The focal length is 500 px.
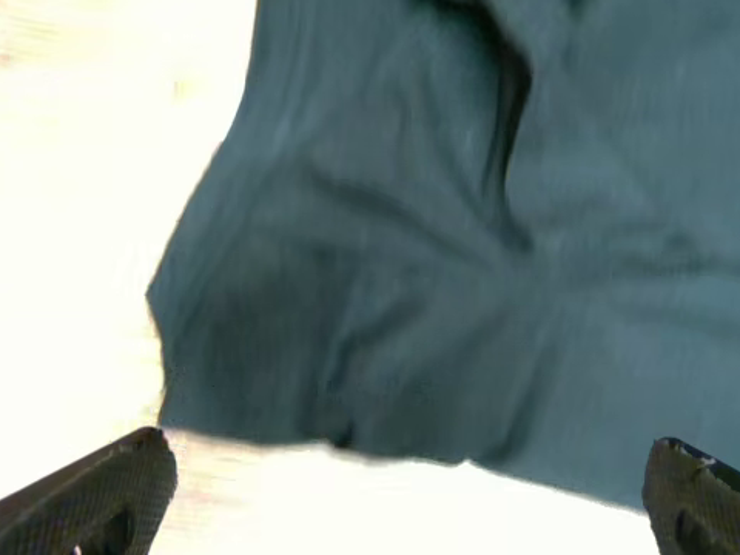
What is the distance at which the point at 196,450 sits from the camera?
0.25 meters

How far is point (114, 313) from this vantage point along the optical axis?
0.24 meters

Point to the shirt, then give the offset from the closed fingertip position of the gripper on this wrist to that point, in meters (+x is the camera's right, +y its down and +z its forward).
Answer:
(534, 232), offset (0.068, -0.054, 0.126)

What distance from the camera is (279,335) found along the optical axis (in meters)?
0.24

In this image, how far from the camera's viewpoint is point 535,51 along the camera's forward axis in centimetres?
21.4

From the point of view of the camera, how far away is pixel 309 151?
0.23m

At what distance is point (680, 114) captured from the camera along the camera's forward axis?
21.0 centimetres

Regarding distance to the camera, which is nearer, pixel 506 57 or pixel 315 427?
pixel 506 57

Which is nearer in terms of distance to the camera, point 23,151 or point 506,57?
point 506,57

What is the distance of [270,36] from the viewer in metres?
0.23

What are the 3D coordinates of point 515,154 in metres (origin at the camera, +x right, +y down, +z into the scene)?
(0.065, -0.055, 0.219)

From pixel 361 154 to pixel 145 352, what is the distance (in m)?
0.14

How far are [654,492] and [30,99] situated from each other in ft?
0.93

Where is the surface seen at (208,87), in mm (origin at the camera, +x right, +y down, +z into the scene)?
(-72, -85, 230)

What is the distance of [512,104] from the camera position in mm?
217

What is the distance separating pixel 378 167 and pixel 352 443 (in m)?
0.13

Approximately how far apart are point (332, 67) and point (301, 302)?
10.7 centimetres
